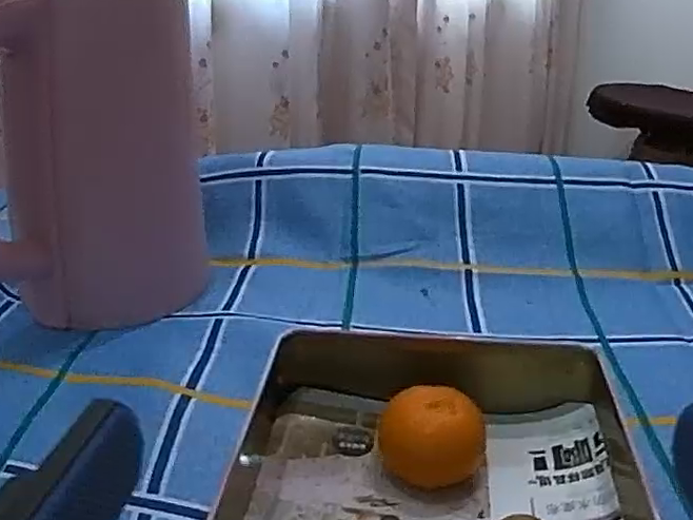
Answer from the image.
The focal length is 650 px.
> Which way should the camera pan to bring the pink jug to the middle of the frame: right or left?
Left
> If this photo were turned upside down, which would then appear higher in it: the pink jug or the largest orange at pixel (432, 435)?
The largest orange
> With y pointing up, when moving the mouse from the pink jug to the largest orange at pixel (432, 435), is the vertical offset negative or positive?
Negative
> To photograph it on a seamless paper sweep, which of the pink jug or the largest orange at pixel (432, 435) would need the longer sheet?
The pink jug
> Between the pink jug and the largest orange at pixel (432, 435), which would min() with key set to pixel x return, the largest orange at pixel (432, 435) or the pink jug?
The pink jug
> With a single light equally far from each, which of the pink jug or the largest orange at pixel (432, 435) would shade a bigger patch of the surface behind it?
The pink jug
